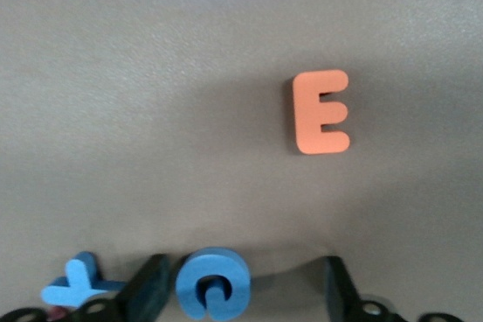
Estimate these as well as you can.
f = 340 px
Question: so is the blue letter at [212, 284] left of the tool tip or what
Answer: Yep.

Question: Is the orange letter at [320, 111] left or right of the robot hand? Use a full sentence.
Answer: The orange letter at [320, 111] lies to the gripper's right.

